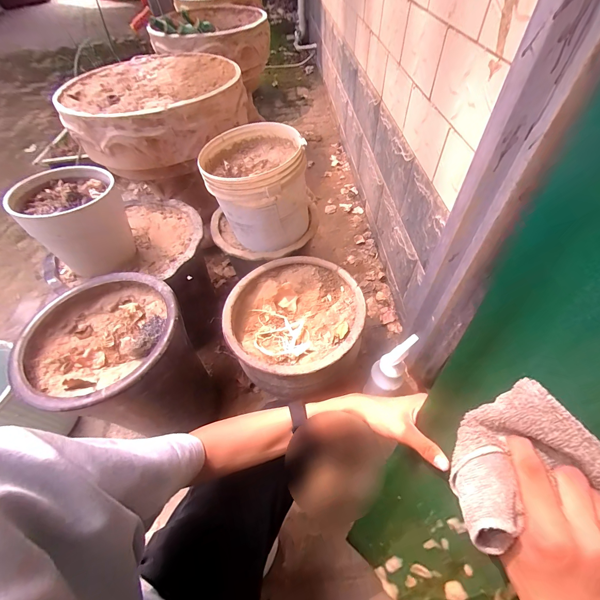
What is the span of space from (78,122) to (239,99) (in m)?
0.435

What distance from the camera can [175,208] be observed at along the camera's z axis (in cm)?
91.1

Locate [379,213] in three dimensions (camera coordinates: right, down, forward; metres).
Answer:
(0.315, -0.340, 1.171)

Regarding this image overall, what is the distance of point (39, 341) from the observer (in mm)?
580

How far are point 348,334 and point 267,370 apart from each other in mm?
188

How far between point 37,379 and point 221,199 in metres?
0.489

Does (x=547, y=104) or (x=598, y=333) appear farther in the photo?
(x=547, y=104)

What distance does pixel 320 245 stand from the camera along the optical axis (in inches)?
51.03

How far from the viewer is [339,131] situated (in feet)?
6.015

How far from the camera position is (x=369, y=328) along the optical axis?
1045 millimetres

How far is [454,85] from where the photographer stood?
576 mm

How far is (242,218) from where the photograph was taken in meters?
0.731

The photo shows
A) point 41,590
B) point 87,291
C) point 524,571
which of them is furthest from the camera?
point 87,291

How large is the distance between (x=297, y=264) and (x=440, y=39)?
563 mm

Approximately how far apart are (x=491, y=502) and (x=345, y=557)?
0.613 metres

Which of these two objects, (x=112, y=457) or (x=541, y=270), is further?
(x=112, y=457)

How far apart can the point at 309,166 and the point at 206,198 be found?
2.615ft

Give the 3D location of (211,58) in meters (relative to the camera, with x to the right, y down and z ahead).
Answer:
(-0.291, -0.802, 0.999)

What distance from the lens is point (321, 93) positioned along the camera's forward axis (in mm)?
2194

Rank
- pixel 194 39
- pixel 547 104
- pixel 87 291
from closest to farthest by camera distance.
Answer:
1. pixel 547 104
2. pixel 87 291
3. pixel 194 39

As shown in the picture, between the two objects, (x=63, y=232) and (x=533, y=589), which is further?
(x=63, y=232)

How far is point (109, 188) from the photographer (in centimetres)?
69.3

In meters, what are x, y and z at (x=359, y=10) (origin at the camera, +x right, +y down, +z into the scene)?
(0.221, -1.064, 1.092)
